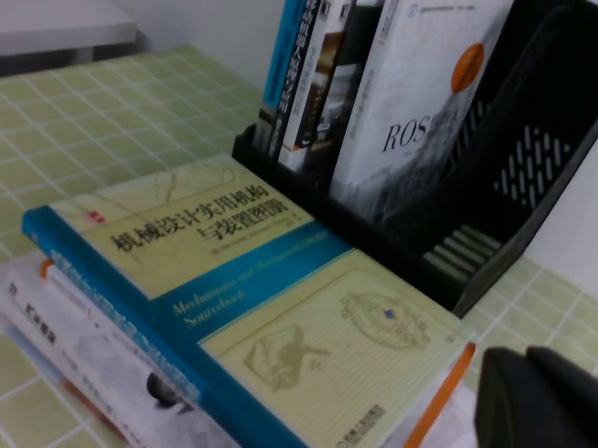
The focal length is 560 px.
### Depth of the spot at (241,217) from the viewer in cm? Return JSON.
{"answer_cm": 42.5}

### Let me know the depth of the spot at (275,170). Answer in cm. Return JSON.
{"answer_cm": 47.6}

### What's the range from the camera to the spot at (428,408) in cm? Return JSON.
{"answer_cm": 34.9}

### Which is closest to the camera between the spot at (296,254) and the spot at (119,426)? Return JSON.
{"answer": "spot at (119,426)"}

